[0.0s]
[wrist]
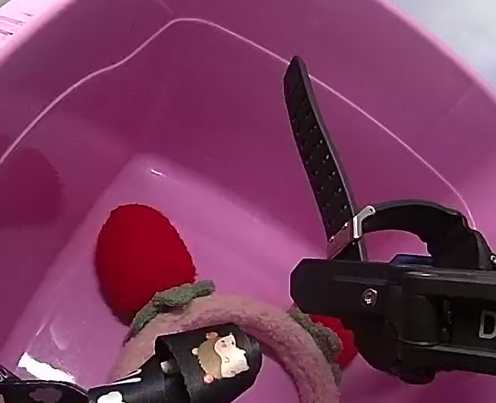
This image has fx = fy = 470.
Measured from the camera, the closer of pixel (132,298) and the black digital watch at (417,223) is the black digital watch at (417,223).
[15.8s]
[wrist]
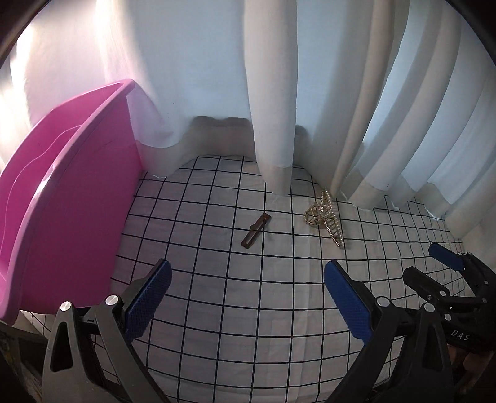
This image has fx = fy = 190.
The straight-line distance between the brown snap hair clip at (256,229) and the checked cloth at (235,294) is 102 mm.
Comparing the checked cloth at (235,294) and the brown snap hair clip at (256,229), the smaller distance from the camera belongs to the checked cloth.
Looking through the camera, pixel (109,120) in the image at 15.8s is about 179 mm away.
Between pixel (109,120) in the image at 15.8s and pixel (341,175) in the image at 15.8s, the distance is 352 mm.
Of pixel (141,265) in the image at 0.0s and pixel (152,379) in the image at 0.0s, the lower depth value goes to pixel (152,379) in the image at 0.0s.
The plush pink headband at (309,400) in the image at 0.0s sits 268 mm from the camera.
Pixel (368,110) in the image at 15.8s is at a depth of 177 mm.
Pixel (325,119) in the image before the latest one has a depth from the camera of 280 mm.
